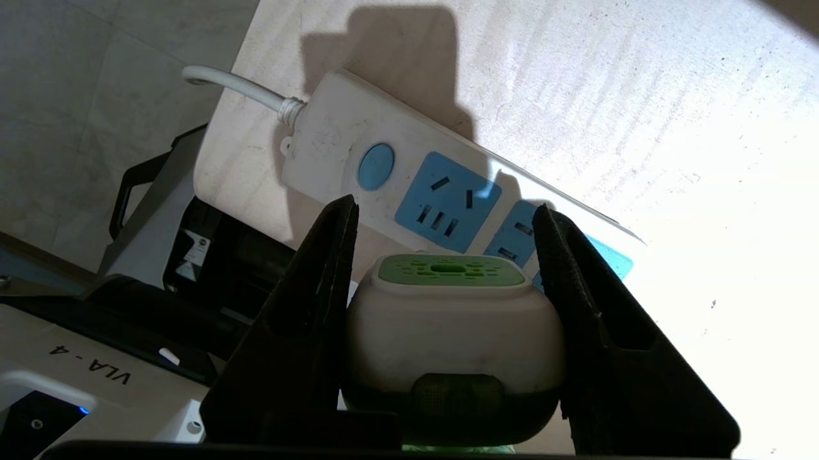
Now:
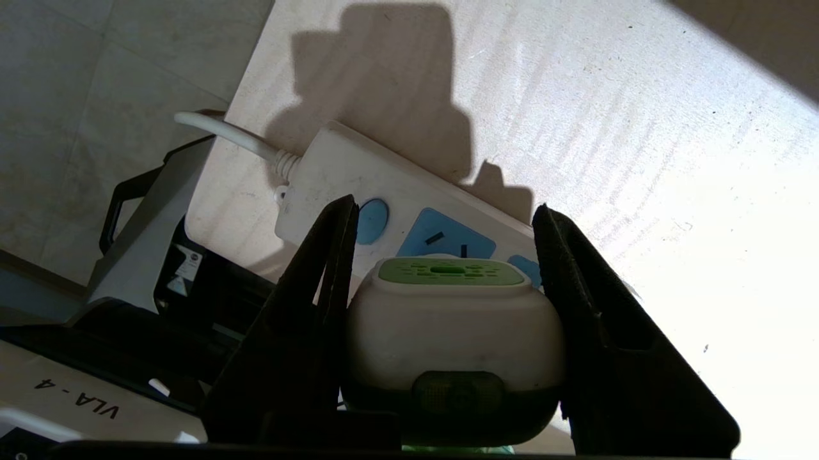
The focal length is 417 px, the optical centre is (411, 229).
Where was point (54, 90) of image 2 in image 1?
[63, 78]
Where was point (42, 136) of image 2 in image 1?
[53, 124]
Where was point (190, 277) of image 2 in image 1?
[199, 262]
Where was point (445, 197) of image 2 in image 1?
[451, 142]
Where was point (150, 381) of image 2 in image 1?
[160, 350]
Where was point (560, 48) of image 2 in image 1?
out of view
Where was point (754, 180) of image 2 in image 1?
[763, 129]
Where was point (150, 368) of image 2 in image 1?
[161, 340]
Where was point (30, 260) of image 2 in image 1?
[42, 248]
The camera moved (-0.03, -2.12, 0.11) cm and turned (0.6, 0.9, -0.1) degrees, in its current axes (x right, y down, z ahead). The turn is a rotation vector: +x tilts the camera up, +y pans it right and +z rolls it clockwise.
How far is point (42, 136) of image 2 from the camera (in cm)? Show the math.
Same point in image 1: (53, 124)
Lens distortion: small
Without the rotation = (53, 124) rotated by (-0.6, -0.9, 0.1) degrees = (43, 127)
Disparity in y = 127 − 136 = -9 px, too small to triangulate
Depth ≈ 97.0 cm
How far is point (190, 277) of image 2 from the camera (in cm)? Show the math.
Same point in image 1: (199, 262)
Lens distortion: small
Without the rotation = (199, 262) rotated by (-0.6, -0.9, 0.1) degrees = (190, 266)
Disparity in y = 266 − 277 = -11 px
Pixels from centre = 266 − 229 = 37 px
Depth = (focal length × move down − pixels from centre × move ahead) / disparity = (417 × (-2.12) − 37 × 0.11) / (-11) = (-884.04 − 4.07) / (-11) = -888.11 / (-11) = 80.7 cm
